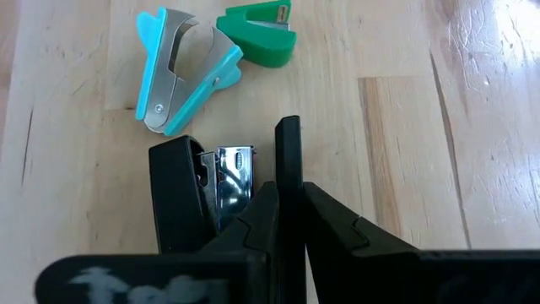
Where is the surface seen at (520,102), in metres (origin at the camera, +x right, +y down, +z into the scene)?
(0.138, -0.027, 0.150)

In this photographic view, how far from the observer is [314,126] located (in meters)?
0.14

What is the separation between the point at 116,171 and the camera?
129 millimetres

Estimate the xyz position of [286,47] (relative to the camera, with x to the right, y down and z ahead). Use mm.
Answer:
(8, -49, 131)

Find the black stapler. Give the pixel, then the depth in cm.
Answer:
(175,196), 11.0 cm

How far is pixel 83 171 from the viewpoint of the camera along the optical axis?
128mm

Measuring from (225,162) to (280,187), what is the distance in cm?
2.8

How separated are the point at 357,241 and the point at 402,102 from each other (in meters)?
0.11

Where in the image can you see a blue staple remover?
(181, 72)

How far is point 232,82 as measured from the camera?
13.8cm

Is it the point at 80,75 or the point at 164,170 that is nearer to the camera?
the point at 164,170

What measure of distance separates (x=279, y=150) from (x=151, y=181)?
0.06 meters

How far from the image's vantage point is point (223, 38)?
125 millimetres

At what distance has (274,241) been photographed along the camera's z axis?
7.4 centimetres

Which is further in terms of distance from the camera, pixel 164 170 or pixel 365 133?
pixel 365 133

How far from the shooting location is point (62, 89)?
13.5 cm

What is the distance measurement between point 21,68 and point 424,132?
0.680 feet

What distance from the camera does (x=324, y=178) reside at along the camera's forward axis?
0.442ft

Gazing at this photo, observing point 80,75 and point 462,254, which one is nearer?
point 462,254
